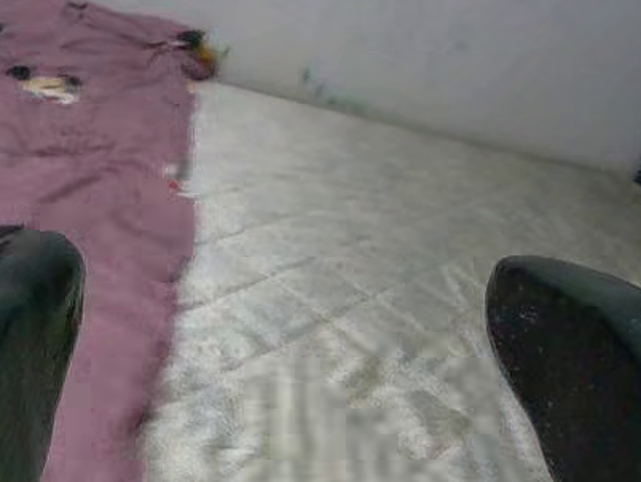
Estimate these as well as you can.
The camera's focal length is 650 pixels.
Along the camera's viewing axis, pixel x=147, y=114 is 42.2 inches out.
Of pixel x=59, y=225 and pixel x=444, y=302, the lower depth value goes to pixel x=59, y=225.
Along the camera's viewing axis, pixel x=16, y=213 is 28.7 inches out.
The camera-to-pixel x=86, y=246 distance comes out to 27.9 inches.
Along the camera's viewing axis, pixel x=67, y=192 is 31.2 inches out.
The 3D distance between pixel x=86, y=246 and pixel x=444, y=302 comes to 18.6 inches.
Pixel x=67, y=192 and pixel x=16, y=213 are 3.2 inches apart.
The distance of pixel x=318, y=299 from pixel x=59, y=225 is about 12.7 inches.
